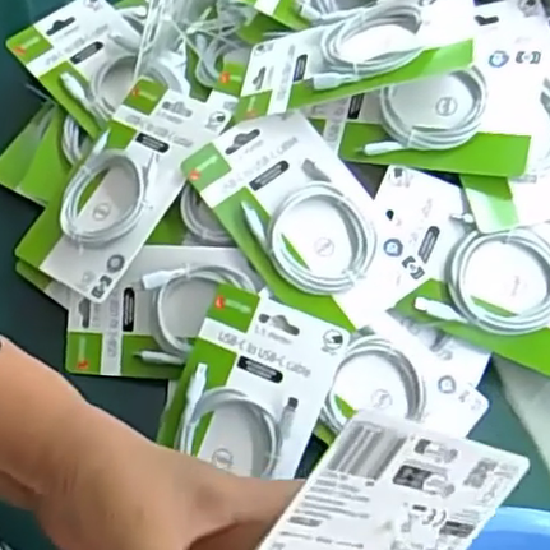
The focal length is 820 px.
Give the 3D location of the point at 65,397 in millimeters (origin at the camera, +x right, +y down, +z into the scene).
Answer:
(-87, 51, 340)

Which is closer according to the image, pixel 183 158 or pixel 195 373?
pixel 195 373

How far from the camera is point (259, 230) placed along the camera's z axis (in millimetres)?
613

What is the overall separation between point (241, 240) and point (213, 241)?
2.3 centimetres

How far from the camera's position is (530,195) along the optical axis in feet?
2.020

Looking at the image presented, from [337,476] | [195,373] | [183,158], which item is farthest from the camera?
[183,158]

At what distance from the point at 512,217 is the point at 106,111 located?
0.342m

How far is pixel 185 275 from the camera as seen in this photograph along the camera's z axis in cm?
61.6

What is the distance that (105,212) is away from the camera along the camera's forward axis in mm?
645

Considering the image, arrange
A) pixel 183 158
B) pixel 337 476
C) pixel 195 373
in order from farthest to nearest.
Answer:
pixel 183 158 → pixel 195 373 → pixel 337 476

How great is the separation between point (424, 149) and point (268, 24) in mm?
189

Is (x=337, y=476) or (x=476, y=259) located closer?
(x=337, y=476)

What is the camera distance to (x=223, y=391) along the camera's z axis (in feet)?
1.922

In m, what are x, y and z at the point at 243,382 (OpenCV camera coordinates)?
(-0.023, 0.077, 0.592)

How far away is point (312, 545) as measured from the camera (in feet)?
0.895

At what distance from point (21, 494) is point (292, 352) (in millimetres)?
281

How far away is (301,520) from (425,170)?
0.397 meters

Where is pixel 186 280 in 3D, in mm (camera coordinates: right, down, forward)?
(-67, 4, 620)

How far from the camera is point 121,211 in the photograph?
2.101ft

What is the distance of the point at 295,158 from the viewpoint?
0.633 metres

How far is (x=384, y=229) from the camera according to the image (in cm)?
62.2

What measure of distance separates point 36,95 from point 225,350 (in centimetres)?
30.2
